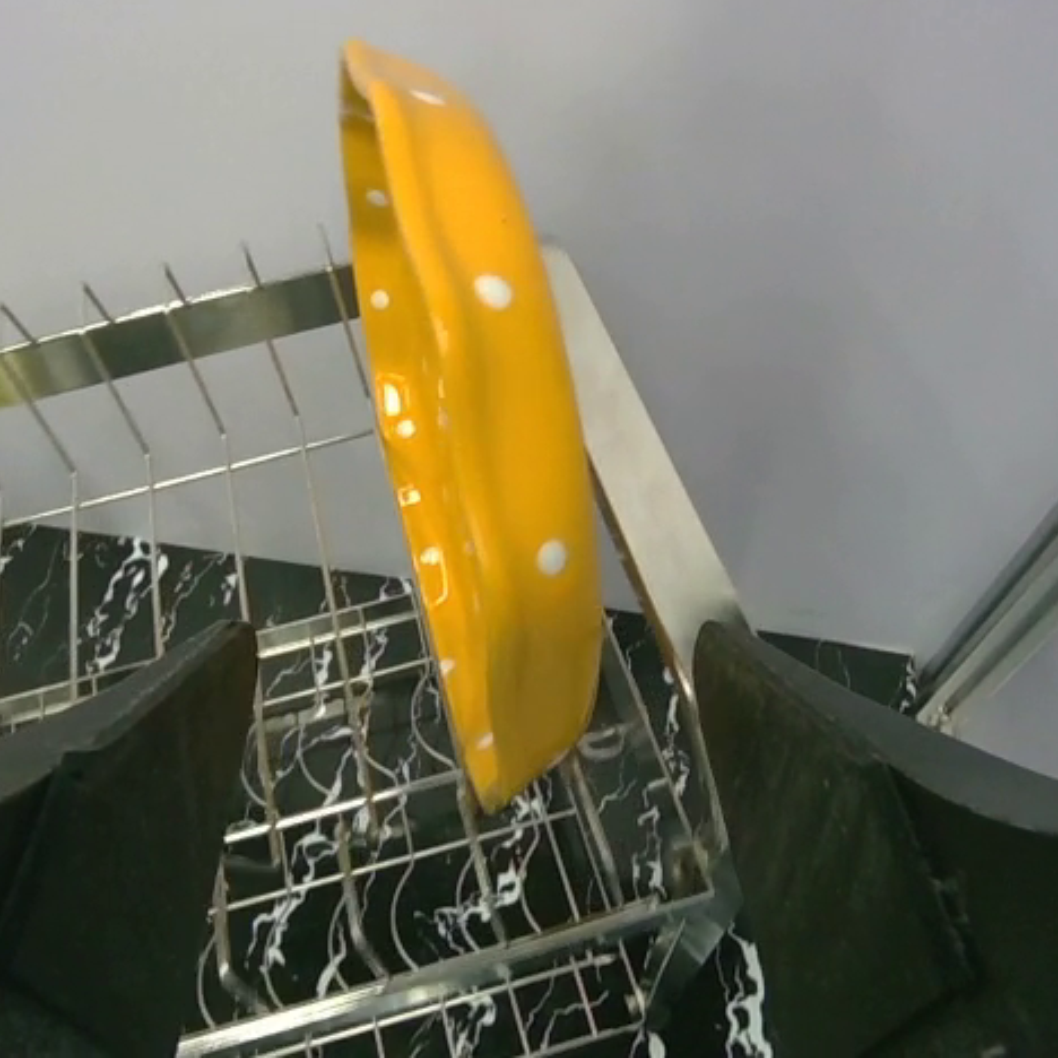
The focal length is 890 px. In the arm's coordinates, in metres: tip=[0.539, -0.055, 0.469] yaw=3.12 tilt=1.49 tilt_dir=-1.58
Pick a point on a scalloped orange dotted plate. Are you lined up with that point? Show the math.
Scalloped orange dotted plate: pixel (478, 414)
Where the gripper would land if lowered straight down: (478, 671)
Offset right in the picture ≈ 0.002 m
Offset up in the picture ≈ 0.029 m
Picture right, in the arm's axes = (cos(yaw), sin(yaw)) = (cos(3.12), sin(3.12)) = (-1.000, 0.022)
Picture up, in the arm's axes = (-sin(yaw), cos(yaw)) = (-0.022, -1.000)
Move = offset right * picture right + offset up * picture up = 0.002 * (-1.000, 0.022) + 0.029 * (-0.022, -1.000) = (-0.003, -0.029) m
Goal = tip + move = (0.539, -0.055) + (-0.003, -0.029) = (0.536, -0.084) m
Distance to move = sqrt((-0.003)^2 + (-0.029)^2) = 0.029 m
Lined up (within 0.02 m)? 0.029 >= 0.02, so no
